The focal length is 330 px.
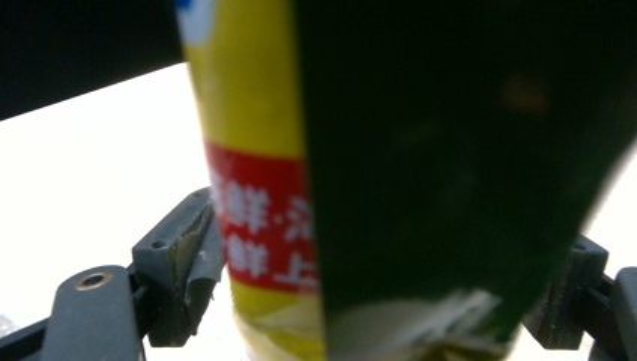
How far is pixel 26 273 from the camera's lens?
7.78 inches

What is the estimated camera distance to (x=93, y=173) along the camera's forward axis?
29.8 centimetres

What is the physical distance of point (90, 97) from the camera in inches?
20.06

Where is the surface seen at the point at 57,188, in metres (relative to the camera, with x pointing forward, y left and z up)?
(0.280, 0.224, -0.007)

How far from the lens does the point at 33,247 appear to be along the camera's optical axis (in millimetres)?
217

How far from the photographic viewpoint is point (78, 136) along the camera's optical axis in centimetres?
37.6

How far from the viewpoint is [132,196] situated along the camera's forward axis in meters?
0.261

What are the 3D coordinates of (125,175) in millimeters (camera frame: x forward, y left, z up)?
(292, 173, 5)

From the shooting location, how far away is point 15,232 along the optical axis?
0.762 ft

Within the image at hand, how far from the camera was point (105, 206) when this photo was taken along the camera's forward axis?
25.2 cm

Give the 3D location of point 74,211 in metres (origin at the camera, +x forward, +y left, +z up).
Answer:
(0.249, 0.187, -0.024)

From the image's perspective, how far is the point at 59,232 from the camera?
0.229 metres
